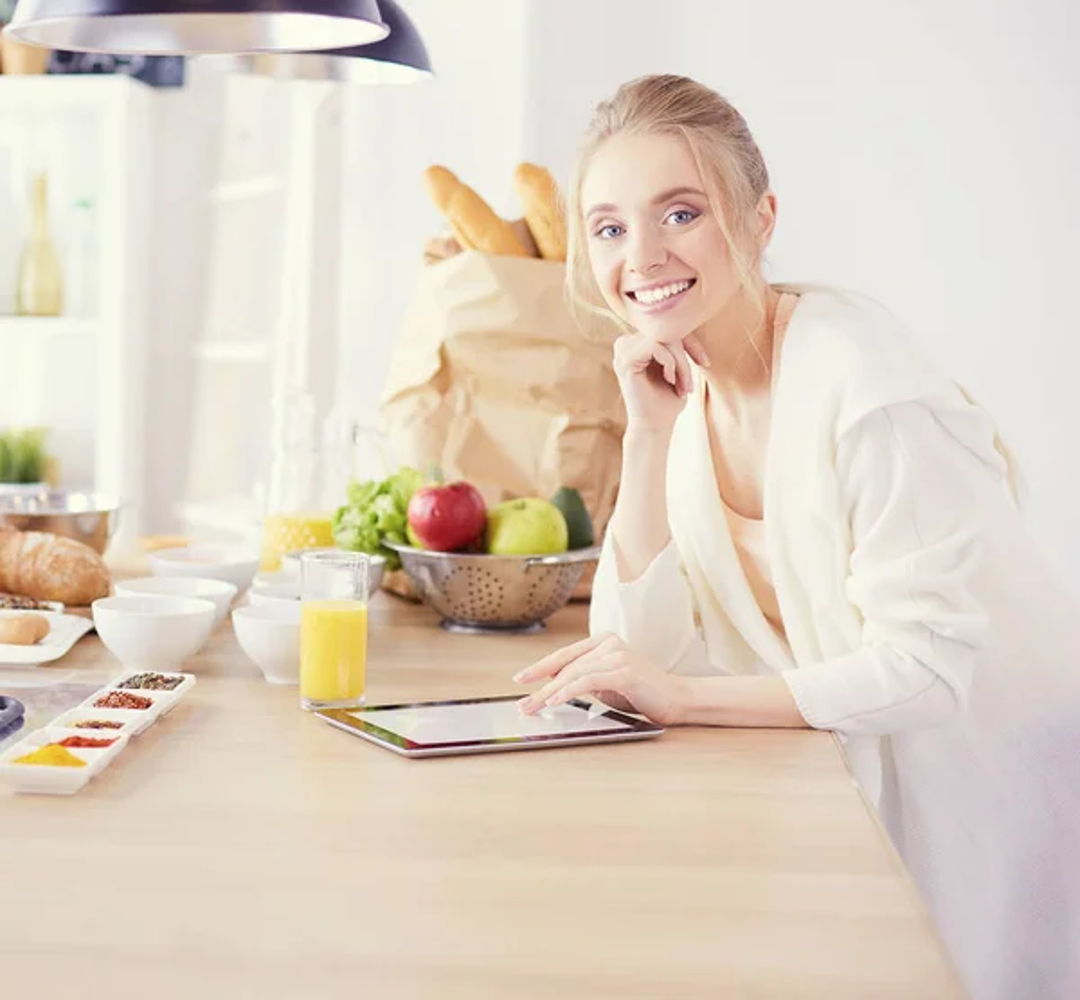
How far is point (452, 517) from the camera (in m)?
1.784
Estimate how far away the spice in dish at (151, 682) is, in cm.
141.4
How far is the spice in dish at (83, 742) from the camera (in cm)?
120.5
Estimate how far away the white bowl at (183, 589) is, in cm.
173.3
